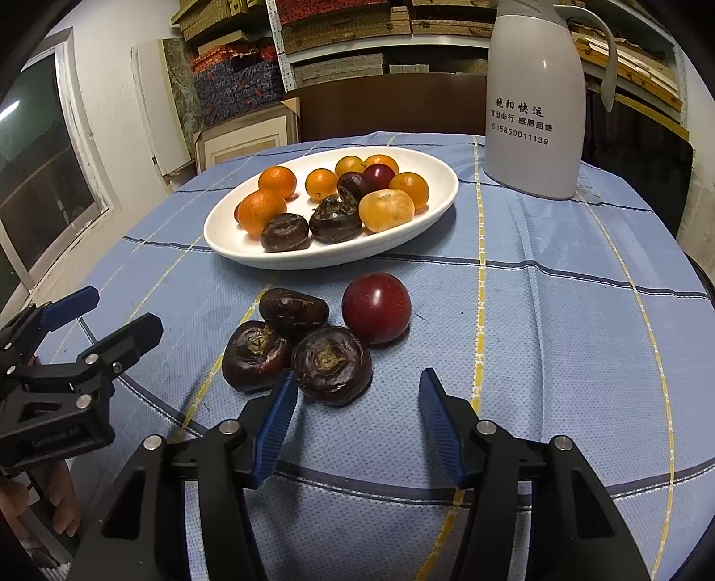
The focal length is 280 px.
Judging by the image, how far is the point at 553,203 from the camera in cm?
25.4

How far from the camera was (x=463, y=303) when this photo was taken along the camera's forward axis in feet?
0.56

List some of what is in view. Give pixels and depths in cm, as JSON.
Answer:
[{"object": "jug", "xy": [532, 98], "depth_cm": 19.0}, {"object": "tabletop", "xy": [558, 321], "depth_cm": 14.8}, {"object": "red plum", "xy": [376, 308], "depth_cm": 14.0}]

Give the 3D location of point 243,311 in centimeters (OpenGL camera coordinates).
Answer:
(-8.7, -0.5, -19.4)

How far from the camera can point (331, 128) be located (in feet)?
3.23

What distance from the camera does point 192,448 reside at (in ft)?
0.21

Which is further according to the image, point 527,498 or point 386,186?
point 386,186

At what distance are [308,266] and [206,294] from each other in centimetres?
10.5

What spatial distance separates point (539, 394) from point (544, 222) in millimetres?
193

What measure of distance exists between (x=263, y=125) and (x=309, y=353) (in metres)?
1.26

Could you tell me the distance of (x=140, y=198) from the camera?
96.3 centimetres

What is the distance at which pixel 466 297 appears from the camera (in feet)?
0.57

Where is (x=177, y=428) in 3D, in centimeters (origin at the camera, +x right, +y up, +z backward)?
(-11.5, -7.8, -13.3)

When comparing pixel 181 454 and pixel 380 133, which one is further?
pixel 380 133

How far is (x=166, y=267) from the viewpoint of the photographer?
0.874 ft

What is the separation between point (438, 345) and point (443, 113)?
1057mm

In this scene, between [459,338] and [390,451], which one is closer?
[390,451]

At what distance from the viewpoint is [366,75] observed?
2.748 ft
